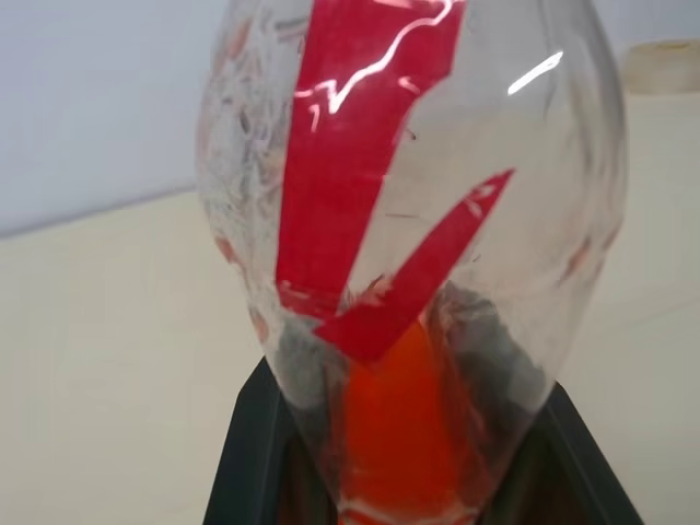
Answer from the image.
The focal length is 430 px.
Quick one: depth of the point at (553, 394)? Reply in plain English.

The point at (553, 394) lies at roughly 2.8 inches from the camera.

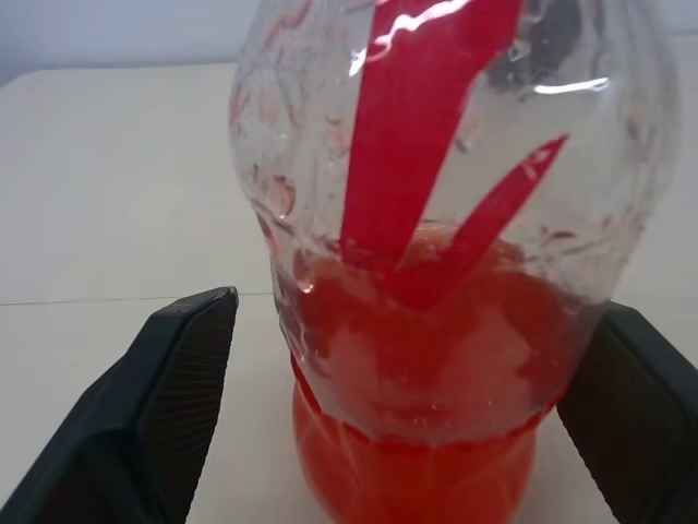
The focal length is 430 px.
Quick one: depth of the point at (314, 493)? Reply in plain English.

The point at (314, 493) lies at roughly 3.6 inches from the camera.

